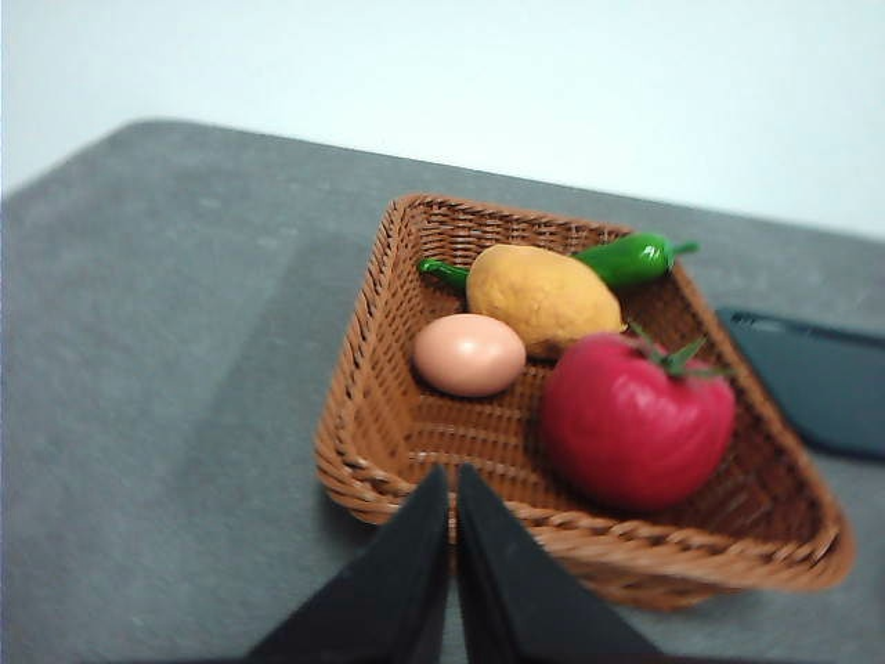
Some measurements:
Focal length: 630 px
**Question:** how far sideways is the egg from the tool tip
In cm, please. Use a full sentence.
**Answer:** To be in line with the egg, the fingertips should slide 0.6 cm to the right.

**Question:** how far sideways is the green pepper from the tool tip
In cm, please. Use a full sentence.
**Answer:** To be in line with the green pepper, the fingertips should slide 11.1 cm to the right.

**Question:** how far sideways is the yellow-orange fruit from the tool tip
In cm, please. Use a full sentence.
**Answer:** To be in line with the yellow-orange fruit, the fingertips should slide 4.8 cm to the right.

